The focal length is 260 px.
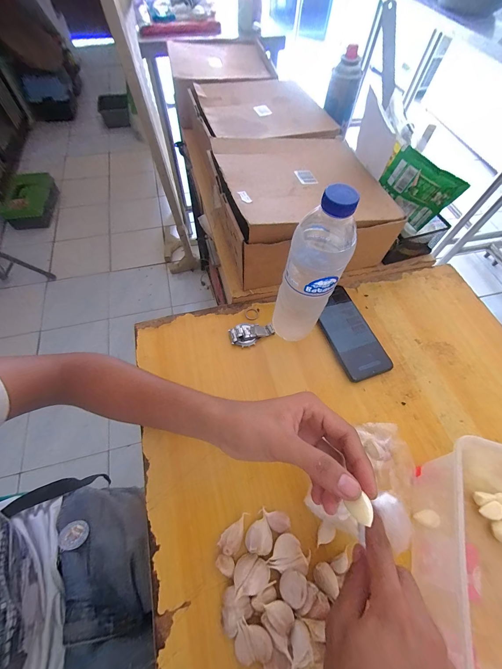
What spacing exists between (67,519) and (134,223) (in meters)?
1.62

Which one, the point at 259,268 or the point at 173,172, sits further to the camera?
the point at 173,172

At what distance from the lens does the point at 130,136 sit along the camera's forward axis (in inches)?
84.90

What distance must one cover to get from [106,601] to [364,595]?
0.36 m

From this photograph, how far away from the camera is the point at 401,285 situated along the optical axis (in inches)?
18.83

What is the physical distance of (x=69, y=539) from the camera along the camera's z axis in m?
0.38

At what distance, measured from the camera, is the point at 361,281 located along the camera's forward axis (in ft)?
1.56

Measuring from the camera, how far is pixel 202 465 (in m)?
0.32

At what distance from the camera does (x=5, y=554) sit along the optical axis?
0.30 metres

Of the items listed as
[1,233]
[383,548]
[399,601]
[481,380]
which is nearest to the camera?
[399,601]

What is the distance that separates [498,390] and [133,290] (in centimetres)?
137.6

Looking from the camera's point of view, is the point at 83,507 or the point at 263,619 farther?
the point at 83,507

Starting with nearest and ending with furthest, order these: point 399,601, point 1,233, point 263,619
1. point 399,601
2. point 263,619
3. point 1,233

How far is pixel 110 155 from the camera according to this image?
1.94 meters

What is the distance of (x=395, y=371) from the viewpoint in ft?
1.30

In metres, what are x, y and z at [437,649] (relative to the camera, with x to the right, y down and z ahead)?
(0.119, 0.201, 0.167)

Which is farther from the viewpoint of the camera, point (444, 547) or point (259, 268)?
point (259, 268)

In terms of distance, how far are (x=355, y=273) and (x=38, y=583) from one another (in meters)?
0.65

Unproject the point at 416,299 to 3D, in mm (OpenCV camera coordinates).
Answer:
(292, -62, 464)

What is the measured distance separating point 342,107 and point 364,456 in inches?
26.98

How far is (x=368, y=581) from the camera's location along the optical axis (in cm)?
20.1

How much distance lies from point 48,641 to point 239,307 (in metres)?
0.51

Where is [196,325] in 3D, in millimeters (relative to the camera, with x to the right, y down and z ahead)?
(-87, -14, 417)
